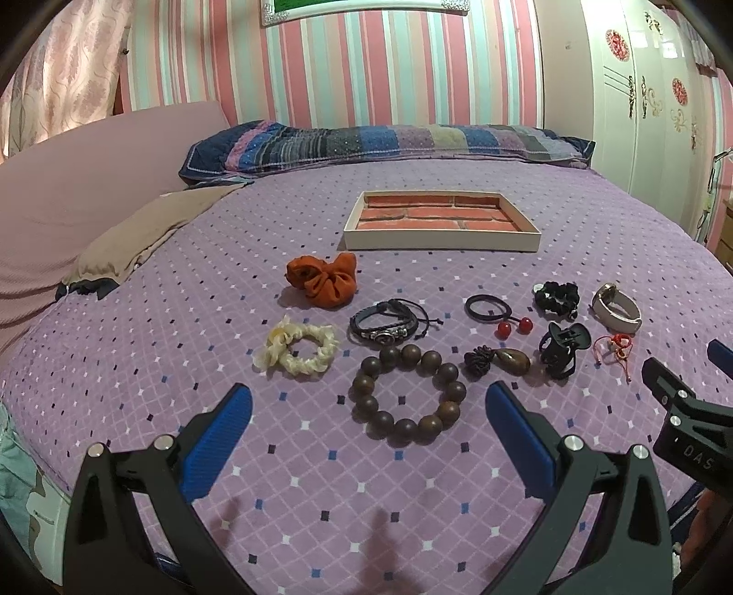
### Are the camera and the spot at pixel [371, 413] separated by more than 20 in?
no

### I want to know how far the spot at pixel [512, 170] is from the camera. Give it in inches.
37.4

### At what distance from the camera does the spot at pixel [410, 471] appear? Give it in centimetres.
18.7

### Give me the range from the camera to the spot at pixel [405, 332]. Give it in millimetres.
278

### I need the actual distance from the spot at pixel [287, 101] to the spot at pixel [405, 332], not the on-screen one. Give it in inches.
76.5

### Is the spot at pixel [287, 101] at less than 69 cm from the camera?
no

